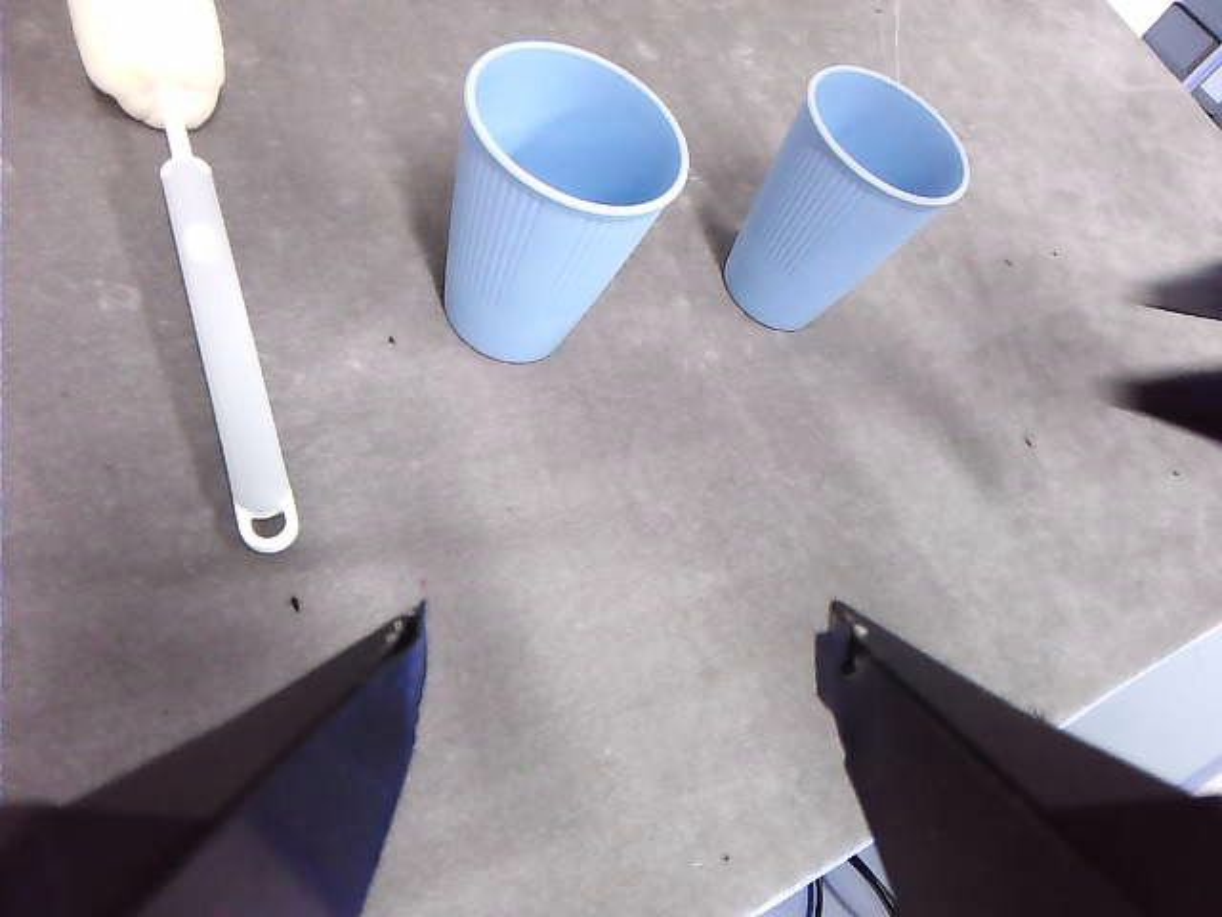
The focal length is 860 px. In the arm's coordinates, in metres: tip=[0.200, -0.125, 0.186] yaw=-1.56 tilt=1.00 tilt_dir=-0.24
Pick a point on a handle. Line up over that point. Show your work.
Handle: pixel (260, 488)
Where the gripper would land: (422, 849)
Error right in the image ≈ -0.071 m
Error up in the image ≈ 0.109 m
Image right, in the arm's axes = (cos(yaw), sin(yaw)) = (cos(-1.56), sin(-1.56)) = (0.011, -1.000)
Image up, in the arm's axes = (-sin(yaw), cos(yaw)) = (1.000, 0.011)
Move = error right × image right + error up × image up = -0.071 × (0.011, -1.000) + 0.109 × (1.000, 0.011) = (0.108, 0.072) m
Target = tip + move = (0.200, -0.125) + (0.108, 0.072) = (0.308, -0.053) m
Length of the move = √(0.108² + 0.072²) = 0.130 m
Lined up before the move (within 0.02 m)? 0.130 ≥ 0.02, so no
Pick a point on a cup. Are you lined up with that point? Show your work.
Cup: pixel (569, 153)
Where the gripper would land: (422, 849)
Error right in the image ≈ 0.017 m
Error up in the image ≈ 0.256 m
Image right, in the arm's axes = (cos(yaw), sin(yaw)) = (cos(-1.56), sin(-1.56)) = (0.011, -1.000)
Image up, in the arm's axes = (-sin(yaw), cos(yaw)) = (1.000, 0.011)
Move = error right × image right + error up × image up = 0.017 × (0.011, -1.000) + 0.256 × (1.000, 0.011) = (0.256, -0.014) m
Target = tip + move = (0.200, -0.125) + (0.256, -0.014) = (0.456, -0.139) m
Length of the move = √(0.256² + (-0.014)²) = 0.256 m
Lined up (within 0.02 m)? 0.256 ≥ 0.02, so no
